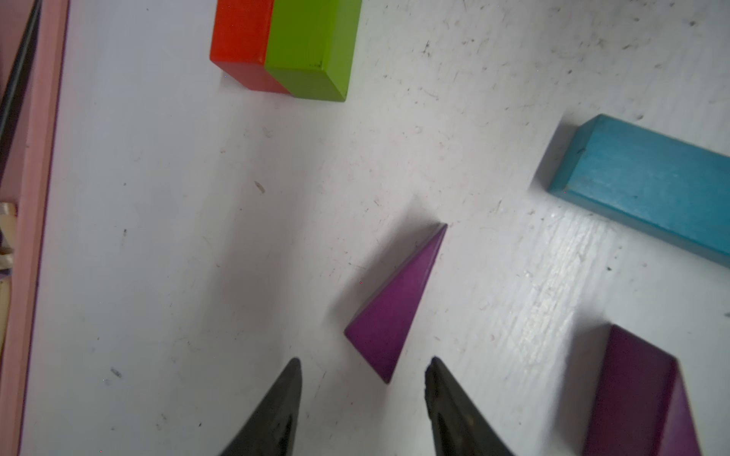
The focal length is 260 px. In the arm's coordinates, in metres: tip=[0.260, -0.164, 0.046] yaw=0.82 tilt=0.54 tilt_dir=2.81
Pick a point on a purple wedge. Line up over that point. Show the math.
Purple wedge: at (395, 303)
Spot straight below the gripper: (368, 357)
Offset right in the image ≈ 0.011 m
Offset up in the image ≈ 0.021 m
Image right, in the arm's axes = (cos(yaw), sin(yaw)) = (cos(0.82), sin(0.82)) = (0.682, 0.731)
Image up, in the arm's axes = (-sin(yaw), cos(yaw)) = (-0.731, 0.682)
Move = offset right × image right + offset up × image up = 0.011 × (0.682, 0.731) + 0.021 × (-0.731, 0.682) = (-0.008, 0.022) m
Target = tip + move = (0.260, -0.164) + (-0.008, 0.022) = (0.252, -0.142) m
Distance to move = √((-0.008)² + 0.022²) = 0.023 m
Lined up before moving (within 0.02 m)? 0.023 ≥ 0.02, so no
